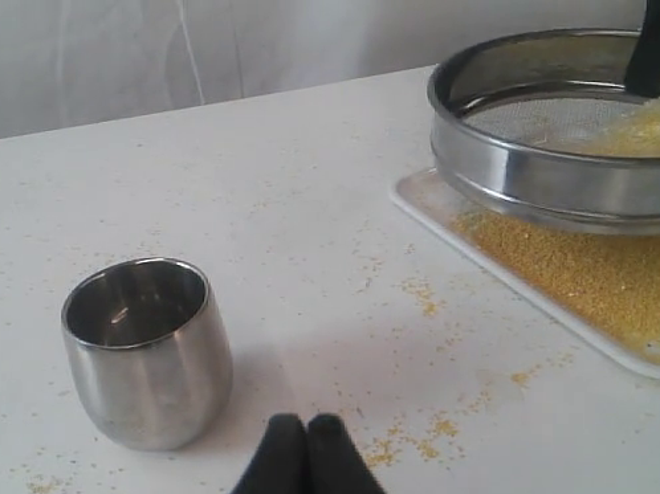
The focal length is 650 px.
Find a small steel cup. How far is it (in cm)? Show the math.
Pixel: (143, 330)
Edges: (126, 262), (173, 449)
Size in the image = sqrt((173 - 126)^2 + (449 - 262)^2) = 193 px
Physical size: about 9.1 cm
Depth = focal length * physical size / size in the image = 650 * 9.1 / 193 = 30.6 cm
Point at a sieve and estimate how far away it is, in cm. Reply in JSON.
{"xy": [517, 98], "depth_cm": 51.6}
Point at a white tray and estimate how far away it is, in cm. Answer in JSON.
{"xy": [423, 195], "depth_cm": 50.2}
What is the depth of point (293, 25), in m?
0.72
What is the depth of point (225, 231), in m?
0.48
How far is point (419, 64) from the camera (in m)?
0.77
